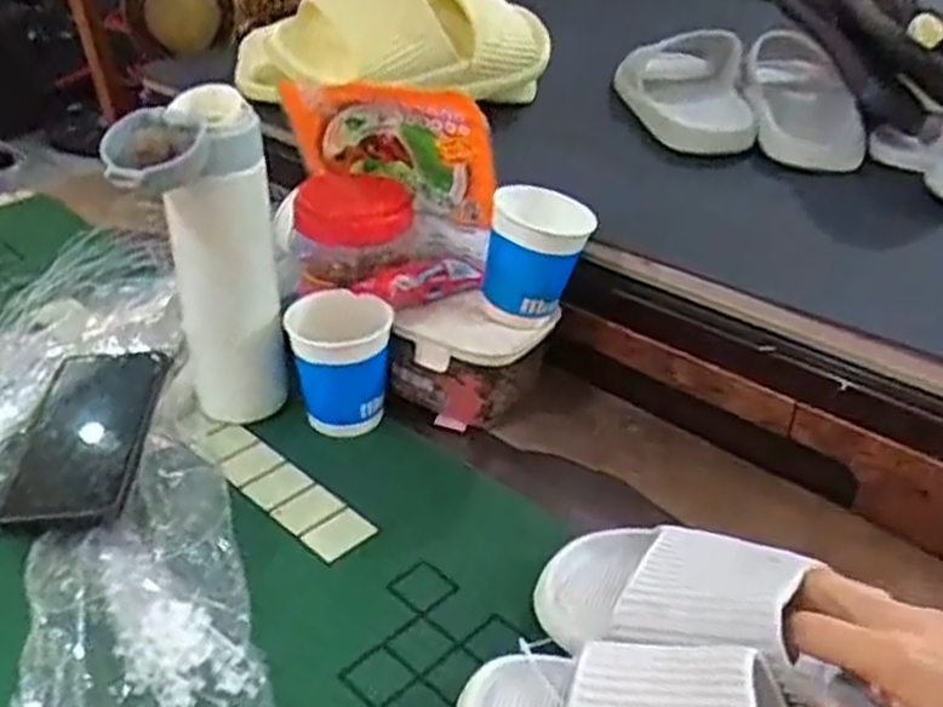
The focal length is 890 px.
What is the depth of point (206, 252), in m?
0.523
